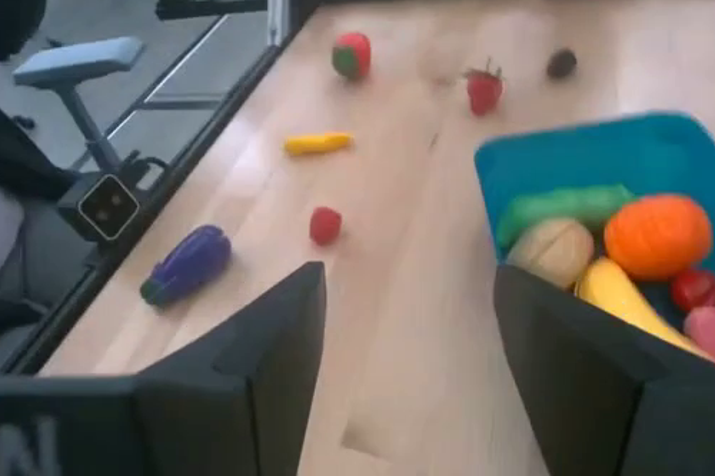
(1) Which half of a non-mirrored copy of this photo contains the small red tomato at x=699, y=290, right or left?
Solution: right
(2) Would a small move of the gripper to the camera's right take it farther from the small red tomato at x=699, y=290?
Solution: no
